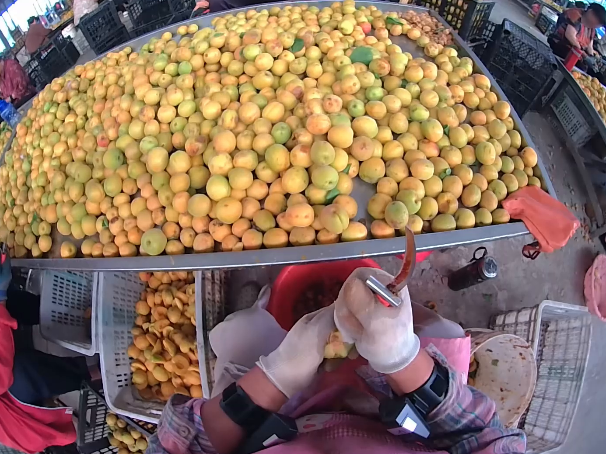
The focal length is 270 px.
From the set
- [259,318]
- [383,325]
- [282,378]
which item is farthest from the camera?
[259,318]

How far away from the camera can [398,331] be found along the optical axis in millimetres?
214

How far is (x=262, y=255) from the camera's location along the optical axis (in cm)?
43.0

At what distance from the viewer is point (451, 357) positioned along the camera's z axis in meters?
0.333

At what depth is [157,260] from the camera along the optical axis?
17.53 inches

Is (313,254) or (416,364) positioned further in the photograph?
(313,254)

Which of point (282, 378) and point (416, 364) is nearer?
point (416, 364)

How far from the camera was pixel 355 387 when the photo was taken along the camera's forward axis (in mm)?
384

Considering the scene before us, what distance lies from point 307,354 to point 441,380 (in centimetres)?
15.3

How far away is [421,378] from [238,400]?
20.1 centimetres

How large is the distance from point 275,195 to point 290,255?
125mm

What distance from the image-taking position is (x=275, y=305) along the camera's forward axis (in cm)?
59.8

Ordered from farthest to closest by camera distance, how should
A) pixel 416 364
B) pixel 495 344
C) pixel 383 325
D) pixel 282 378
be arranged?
pixel 495 344, pixel 282 378, pixel 416 364, pixel 383 325

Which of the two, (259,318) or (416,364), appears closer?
(416,364)

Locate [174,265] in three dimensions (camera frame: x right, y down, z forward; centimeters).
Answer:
(-23.0, 6.9, 43.8)

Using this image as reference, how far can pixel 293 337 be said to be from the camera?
0.947ft

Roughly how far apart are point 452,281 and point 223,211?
74.7cm

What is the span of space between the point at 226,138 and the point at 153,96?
0.268m

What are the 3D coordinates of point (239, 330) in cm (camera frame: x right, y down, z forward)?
(-9.9, 16.0, 38.5)

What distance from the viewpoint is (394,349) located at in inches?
8.55

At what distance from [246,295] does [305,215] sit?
1.613 ft

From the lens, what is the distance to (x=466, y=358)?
1.121 feet

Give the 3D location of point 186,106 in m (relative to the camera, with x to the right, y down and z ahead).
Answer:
(-0.287, -0.292, 0.564)
